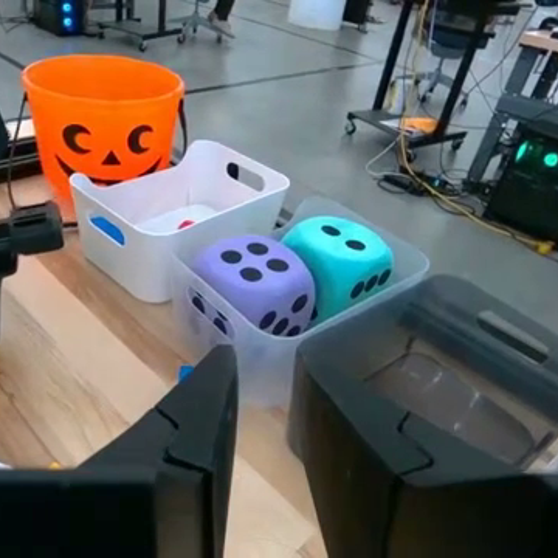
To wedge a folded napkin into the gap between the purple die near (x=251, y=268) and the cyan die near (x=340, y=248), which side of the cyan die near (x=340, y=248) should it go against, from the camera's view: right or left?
Left

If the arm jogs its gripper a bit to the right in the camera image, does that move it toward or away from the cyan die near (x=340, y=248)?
Toward

